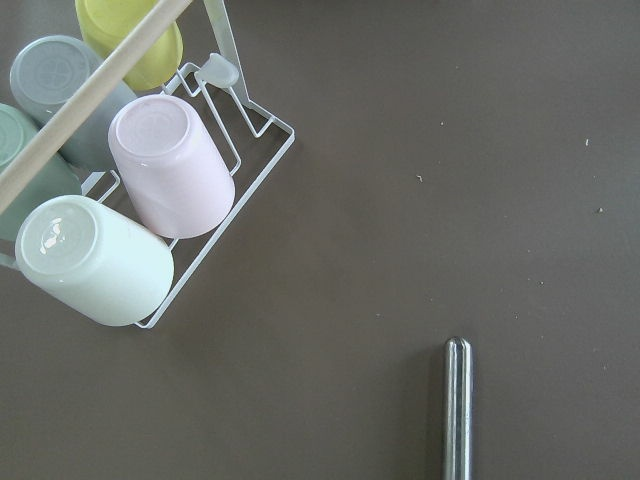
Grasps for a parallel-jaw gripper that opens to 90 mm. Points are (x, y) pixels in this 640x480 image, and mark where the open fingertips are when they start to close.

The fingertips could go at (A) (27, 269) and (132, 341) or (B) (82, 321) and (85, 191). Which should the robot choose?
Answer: B

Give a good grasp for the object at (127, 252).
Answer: [[40, 311], [124, 196]]

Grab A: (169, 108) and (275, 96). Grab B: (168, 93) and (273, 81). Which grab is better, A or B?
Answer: B

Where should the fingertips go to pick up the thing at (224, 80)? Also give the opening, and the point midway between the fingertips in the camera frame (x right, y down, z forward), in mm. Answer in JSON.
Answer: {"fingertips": [[188, 103], [255, 84]], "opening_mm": 49, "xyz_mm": [-69, -104, 326]}

